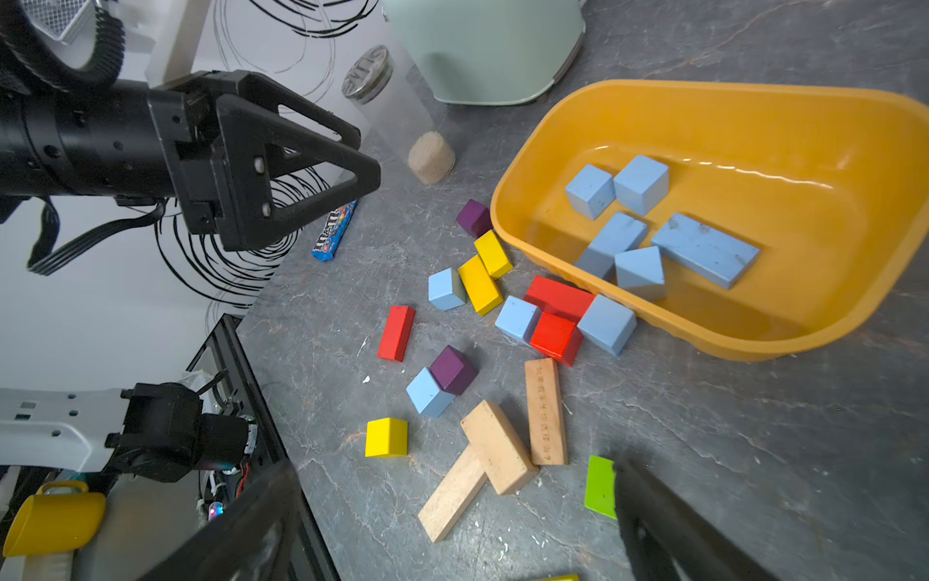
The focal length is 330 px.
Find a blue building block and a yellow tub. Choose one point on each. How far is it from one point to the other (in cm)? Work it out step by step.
Blue building block: at (708, 251), depth ~ 23.6 cm
Yellow tub: at (798, 166), depth ~ 23.2 cm
Gap across the image ~ 8.3 cm
Depth gap = 23.6 - 23.2 = 0.4 cm
Straight-line distance = sqrt(gap across the image**2 + depth gap**2) = sqrt(8.3**2 + 0.4**2) = 8.3 cm
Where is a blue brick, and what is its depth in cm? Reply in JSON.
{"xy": [607, 321], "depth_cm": 24.4}
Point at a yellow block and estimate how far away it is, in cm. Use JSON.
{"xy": [482, 289], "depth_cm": 33.7}
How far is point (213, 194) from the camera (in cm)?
16.7
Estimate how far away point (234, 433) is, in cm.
42.4
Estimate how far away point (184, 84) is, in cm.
16.0
